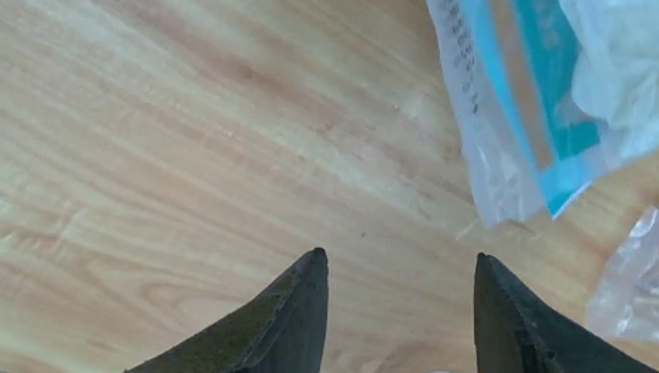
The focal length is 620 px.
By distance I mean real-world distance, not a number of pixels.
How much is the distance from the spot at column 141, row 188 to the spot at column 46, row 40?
About 0.049 meters
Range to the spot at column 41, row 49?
About 0.171 meters
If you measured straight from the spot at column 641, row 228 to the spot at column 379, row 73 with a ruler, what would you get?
About 0.113 meters
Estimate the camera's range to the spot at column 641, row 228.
About 0.210 meters
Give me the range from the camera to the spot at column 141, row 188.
About 0.194 meters
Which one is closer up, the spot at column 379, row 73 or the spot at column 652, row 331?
The spot at column 379, row 73
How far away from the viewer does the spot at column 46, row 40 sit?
About 0.170 meters
